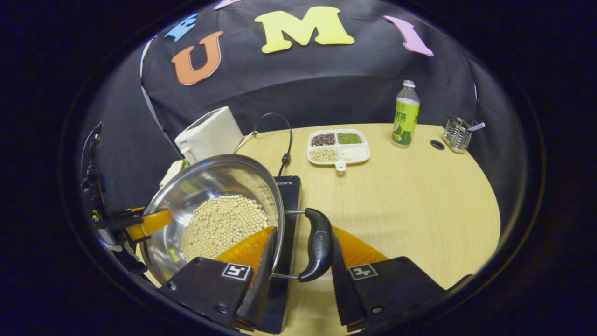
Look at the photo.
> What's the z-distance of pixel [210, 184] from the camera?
Roughly 23.4 cm
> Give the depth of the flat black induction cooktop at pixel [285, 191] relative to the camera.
Roughly 24.3 cm
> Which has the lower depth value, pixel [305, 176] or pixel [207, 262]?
Pixel [207, 262]
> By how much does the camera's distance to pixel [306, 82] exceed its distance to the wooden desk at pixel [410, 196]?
Roughly 22.5 cm
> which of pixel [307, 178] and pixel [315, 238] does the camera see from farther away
Pixel [307, 178]
